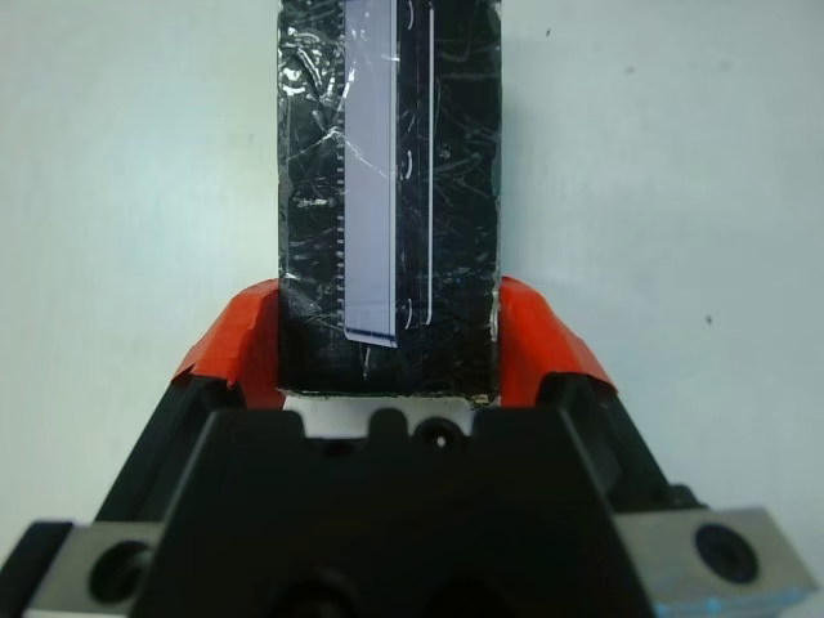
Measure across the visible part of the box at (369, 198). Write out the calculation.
True span ≈ 5.7 cm
Opposite edges: (278, 198), (497, 198)
Span in the image = 497 - 278 = 219 px
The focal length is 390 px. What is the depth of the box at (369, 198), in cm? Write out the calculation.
Distance = focal length × true span / span in the image = 390 × 5.7 / 219 = 10.2 cm
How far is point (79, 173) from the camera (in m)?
0.133
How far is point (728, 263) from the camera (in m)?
0.124
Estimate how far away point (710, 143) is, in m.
0.127
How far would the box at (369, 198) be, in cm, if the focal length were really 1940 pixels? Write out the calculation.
Distance = focal length × true span / span in the image = 1940 × 5.7 / 219 = 50.5 cm
